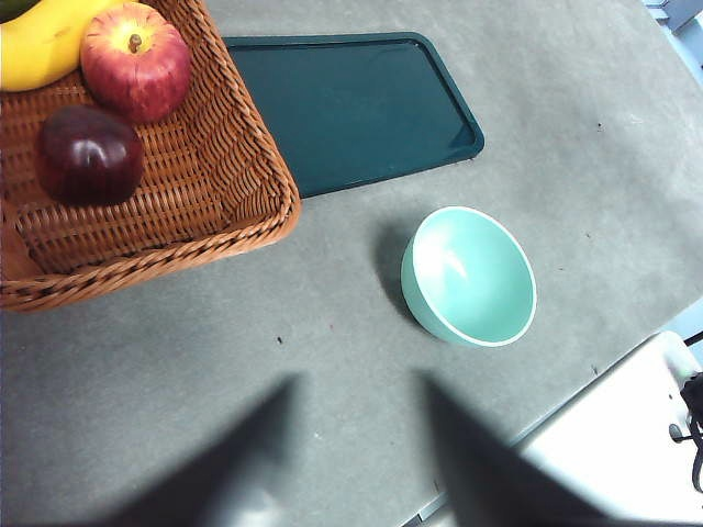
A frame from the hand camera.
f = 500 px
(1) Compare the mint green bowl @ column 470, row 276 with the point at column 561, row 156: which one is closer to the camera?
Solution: That's the mint green bowl @ column 470, row 276.
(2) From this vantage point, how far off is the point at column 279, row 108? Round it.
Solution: Roughly 0.45 m from the viewpoint.
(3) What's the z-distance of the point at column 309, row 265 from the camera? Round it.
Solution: The camera is 0.40 m from the point at column 309, row 265.
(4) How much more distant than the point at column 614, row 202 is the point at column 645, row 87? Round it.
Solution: That's about 0.16 m.
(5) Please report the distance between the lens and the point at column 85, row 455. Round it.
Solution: The point at column 85, row 455 sits about 0.29 m away.
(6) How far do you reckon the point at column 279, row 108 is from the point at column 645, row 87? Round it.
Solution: The distance is about 0.63 m.
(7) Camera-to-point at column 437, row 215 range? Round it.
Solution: About 0.42 m from the camera.
